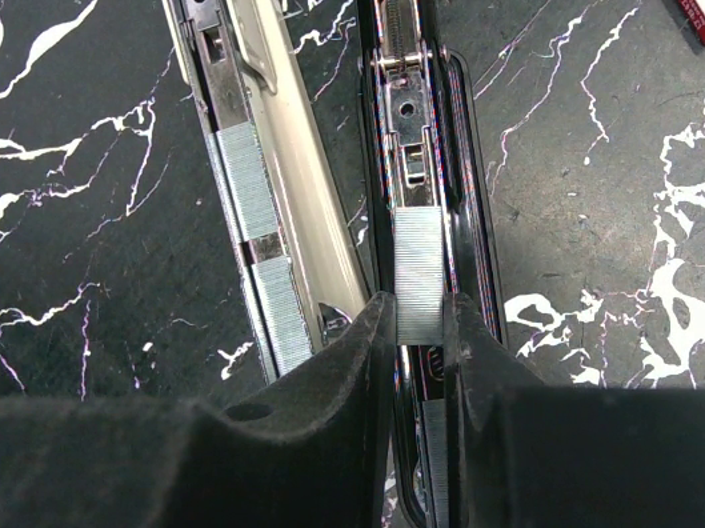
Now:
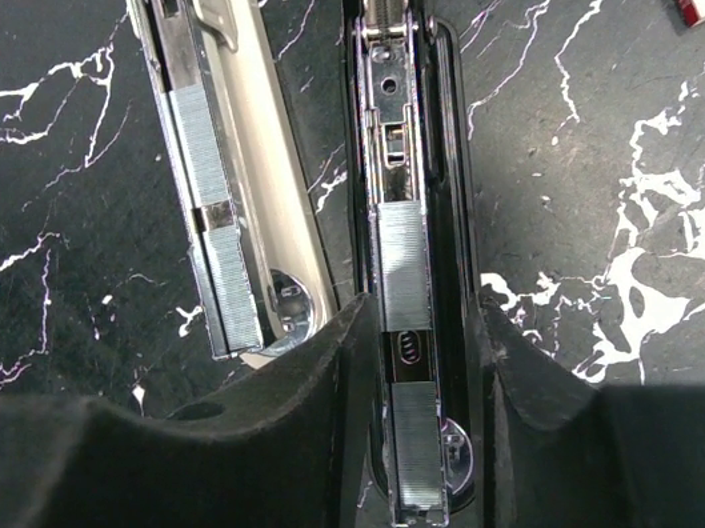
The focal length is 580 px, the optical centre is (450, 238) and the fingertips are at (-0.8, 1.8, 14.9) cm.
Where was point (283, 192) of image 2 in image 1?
[324, 225]
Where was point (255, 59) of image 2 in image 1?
[293, 100]
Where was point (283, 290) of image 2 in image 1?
[329, 322]
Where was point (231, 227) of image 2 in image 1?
[279, 258]
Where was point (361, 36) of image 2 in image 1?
[379, 66]
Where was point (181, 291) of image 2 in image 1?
[223, 333]
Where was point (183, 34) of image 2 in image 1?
[228, 77]
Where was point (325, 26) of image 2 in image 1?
[359, 67]
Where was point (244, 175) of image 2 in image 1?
[287, 209]
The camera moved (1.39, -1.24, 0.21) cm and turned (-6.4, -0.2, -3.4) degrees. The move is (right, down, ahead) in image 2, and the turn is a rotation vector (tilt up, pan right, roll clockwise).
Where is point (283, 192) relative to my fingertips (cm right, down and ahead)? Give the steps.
In image 1: (324, 225)
Lens distortion: small
Without the rotation = (324, 225) rotated by (6.4, 0.2, 3.4) degrees = (328, 152)
Shift in x = 328 - 283 = 45 px
Pixels from centre = 328 - 450 = -122 px
Depth = (focal length · move right - pixels from centre · move ahead) / shift = (580 · 1.39 - (-122) · 0.21) / 45 = (806.2 - (-25.62)) / 45 = 831.82 / 45 = 18.5 cm
Right of the camera = (x - centre x) · depth / focal length = (283 - 450) · 18.5 / 580 = -5.3 cm
Down from the camera = (y - centre y) · depth / focal length = (192 - 238) · 18.5 / 580 = -1.5 cm
Offset = (right, down, depth) - fingertips = (-5.3, -1.5, 18.5) - (-0.8, 1.8, 14.9) = (-4.5, -3.3, 3.6) cm
Would the fingertips close on that exact spot? no
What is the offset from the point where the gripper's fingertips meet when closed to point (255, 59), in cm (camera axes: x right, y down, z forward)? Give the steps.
In image 1: (293, 100)
Lens distortion: small
Without the rotation = (293, 100) rotated by (6.4, 0.2, 3.4) degrees = (300, 20)
Shift in x = 300 - 255 = 45 px
Pixels from centre = 300 - 450 = -150 px
Depth = (focal length · move right - pixels from centre · move ahead) / shift = (580 · 1.39 - (-150) · 0.21) / 45 = (806.2 - (-31.5)) / 45 = 837.7 / 45 = 18.6 cm
Right of the camera = (x - centre x) · depth / focal length = (255 - 450) · 18.6 / 580 = -6.3 cm
Down from the camera = (y - centre y) · depth / focal length = (59 - 238) · 18.6 / 580 = -5.7 cm
Offset = (right, down, depth) - fingertips = (-6.3, -5.7, 18.6) - (-0.8, 1.8, 14.9) = (-5.5, -7.5, 3.7) cm
Would the fingertips close on that exact spot? no
